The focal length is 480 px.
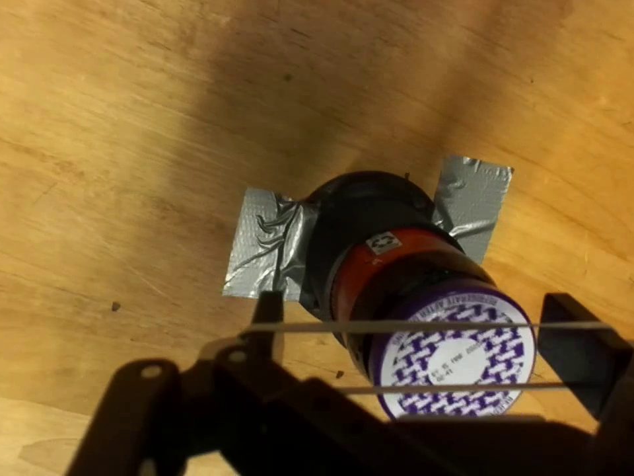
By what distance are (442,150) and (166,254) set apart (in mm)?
179

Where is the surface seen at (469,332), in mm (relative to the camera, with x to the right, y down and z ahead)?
(56, 35, 177)

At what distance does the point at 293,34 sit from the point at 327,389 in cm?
22.0

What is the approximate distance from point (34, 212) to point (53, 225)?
12mm

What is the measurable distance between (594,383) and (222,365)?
0.10 meters

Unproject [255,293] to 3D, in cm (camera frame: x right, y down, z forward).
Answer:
(-3.8, 3.5, 30.4)

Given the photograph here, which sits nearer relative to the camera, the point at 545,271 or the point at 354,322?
the point at 354,322

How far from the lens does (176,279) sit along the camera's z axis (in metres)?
0.29

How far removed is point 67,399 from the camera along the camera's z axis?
30.3 cm

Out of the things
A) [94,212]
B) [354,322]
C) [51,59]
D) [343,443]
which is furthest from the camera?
[94,212]

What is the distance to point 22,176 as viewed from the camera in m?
0.26

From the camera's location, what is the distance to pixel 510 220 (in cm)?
32.1

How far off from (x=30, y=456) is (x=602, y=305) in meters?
0.41

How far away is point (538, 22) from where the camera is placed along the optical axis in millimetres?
285

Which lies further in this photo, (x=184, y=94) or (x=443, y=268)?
(x=184, y=94)

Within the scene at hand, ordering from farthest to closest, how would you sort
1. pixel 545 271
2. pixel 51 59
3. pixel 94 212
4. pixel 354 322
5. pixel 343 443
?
pixel 545 271 → pixel 94 212 → pixel 51 59 → pixel 354 322 → pixel 343 443

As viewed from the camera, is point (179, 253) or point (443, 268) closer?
point (443, 268)

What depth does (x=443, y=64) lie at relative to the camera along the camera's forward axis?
0.928ft

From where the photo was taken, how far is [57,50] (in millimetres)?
247

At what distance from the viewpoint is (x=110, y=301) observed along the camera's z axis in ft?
0.95

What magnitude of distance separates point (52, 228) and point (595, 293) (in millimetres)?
362

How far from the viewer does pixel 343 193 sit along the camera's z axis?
28.6 centimetres

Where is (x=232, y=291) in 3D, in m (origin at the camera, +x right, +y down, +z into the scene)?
(-0.053, 0.033, 0.301)
